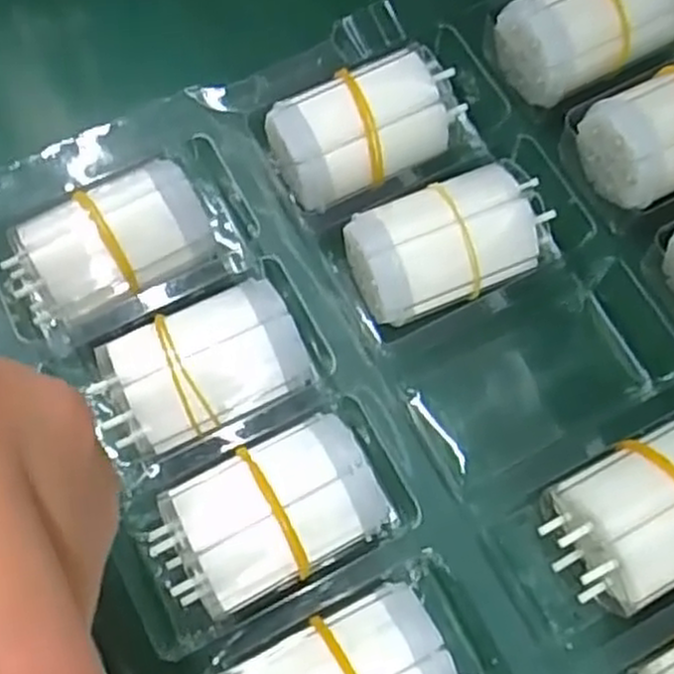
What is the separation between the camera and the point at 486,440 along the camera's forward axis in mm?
267

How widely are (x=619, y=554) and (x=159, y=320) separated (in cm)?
15.1

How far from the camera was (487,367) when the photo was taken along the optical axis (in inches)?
10.72

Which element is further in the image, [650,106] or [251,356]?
[650,106]

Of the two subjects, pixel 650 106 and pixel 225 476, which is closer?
pixel 225 476

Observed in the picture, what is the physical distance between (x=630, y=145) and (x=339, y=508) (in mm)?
154

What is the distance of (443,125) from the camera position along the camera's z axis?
0.896 ft

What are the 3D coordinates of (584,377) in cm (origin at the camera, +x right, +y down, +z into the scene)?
(8.4, 1.4, 27.1)

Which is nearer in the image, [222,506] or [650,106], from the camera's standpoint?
[222,506]

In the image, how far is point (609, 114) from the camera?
26.6 centimetres

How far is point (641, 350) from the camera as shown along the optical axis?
28.3cm

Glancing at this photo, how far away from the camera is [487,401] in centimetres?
27.0

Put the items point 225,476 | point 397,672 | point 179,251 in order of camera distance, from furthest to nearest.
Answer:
1. point 179,251
2. point 225,476
3. point 397,672

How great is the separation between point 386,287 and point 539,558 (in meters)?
0.10

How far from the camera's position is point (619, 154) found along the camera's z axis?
0.27m

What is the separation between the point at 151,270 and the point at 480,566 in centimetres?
14.4

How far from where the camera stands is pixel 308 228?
289mm

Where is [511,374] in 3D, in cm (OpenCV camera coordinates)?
(6.0, 1.3, 27.1)

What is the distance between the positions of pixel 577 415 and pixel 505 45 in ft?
0.46

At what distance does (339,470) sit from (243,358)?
0.04 meters

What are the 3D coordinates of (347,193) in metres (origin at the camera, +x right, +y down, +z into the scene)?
(0.004, -0.050, 0.274)

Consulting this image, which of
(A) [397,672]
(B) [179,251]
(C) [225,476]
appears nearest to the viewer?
(A) [397,672]

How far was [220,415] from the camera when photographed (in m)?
0.24
